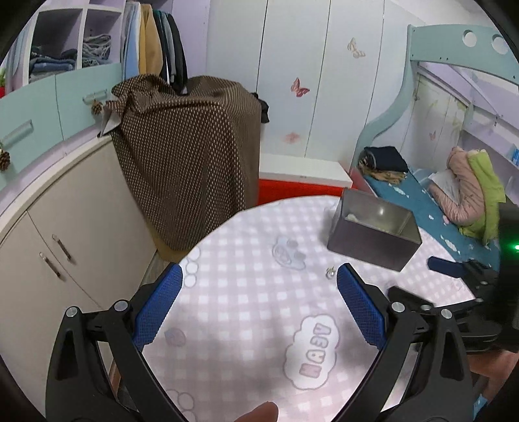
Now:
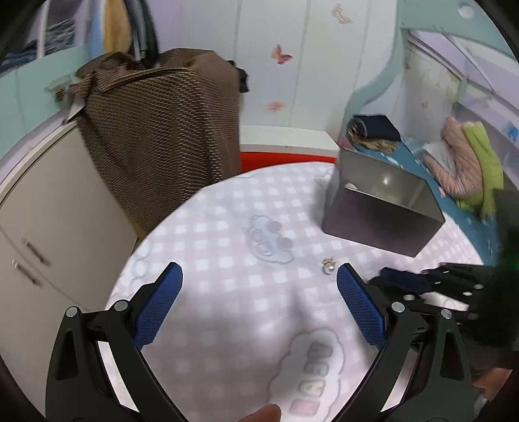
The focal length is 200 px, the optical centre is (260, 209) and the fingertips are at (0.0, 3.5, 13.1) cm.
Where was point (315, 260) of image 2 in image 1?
[321, 268]
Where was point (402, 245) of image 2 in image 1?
[389, 262]
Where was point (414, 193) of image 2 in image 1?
[402, 223]
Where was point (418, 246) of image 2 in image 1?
[402, 263]
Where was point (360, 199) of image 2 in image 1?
[356, 228]
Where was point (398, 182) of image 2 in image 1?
[390, 214]
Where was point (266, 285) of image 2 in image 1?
[286, 283]
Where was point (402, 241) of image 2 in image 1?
[389, 259]
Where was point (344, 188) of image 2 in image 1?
[343, 219]
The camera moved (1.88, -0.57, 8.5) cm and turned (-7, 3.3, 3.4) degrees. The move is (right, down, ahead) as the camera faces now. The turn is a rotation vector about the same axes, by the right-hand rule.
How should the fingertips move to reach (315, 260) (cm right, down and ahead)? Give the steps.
In image 1: (321, 268)
Lens distortion: too large to triangulate
Depth by eye ≈ 19.7 cm
Right of the camera ≈ 5.8 cm
Down from the camera ≈ 5.4 cm
From the fingertips = (right, down, depth) − fingertips = (5.8, 5.4, 19.7) − (0.0, 3.5, 13.1) = (5.8, 1.9, 6.6) cm
Between the fingers? no
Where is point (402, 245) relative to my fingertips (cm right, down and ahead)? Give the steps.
In image 1: (389, 262)
Lens distortion: large, but it has little effect on this depth
Corrected for the turn = (389, 262) rotated by (7, -3.3, -3.4) degrees = (373, 228)
Shift in x = 373 − 402 = -29 px
Pixels from centre = 373 − 260 = 113 px
Depth = (focal length × move right − pixels from centre × move ahead) / shift = (200 × 1.88 − 113 × 8.5) / (-29) = (376 − 960.5) / (-29) = -584.5 / (-29) = 20.2 cm
Right of the camera ≈ 18.1 cm
Down from the camera ≈ 4.6 cm
From the fingertips = (right, down, depth) − fingertips = (18.1, 4.6, 20.2) − (0.0, 3.5, 13.1) = (18.1, 1.1, 7.1) cm
Between the fingers? no
